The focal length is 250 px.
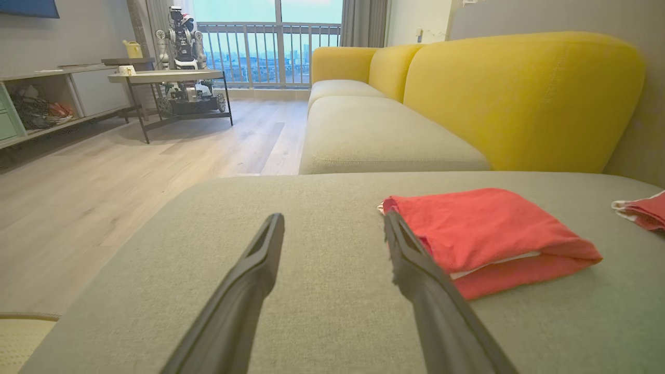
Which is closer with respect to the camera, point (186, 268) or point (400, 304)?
point (400, 304)

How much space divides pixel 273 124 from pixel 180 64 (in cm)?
110.1

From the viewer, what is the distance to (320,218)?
36.3 centimetres

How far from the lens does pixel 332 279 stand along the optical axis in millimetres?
269

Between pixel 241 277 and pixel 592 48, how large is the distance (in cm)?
89.3

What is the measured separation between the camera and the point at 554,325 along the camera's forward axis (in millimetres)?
227

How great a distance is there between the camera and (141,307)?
0.244m

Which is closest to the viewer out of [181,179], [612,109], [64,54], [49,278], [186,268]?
[186,268]

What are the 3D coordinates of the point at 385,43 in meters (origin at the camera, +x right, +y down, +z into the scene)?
(0.686, -1.994, 3.222)

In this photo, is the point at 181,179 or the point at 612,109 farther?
the point at 181,179

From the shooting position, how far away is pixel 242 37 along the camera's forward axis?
136.07 inches

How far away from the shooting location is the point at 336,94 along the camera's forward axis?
5.474 ft

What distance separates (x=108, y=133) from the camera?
6.654 ft

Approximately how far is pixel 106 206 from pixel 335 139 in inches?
42.12

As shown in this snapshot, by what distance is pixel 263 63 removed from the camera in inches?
142.58

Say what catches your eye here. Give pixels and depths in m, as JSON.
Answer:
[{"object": "garment", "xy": [483, 234], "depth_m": 0.263}]

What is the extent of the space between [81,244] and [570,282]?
130.8cm

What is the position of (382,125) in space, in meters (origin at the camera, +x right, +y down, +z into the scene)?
(0.175, -0.255, 0.893)
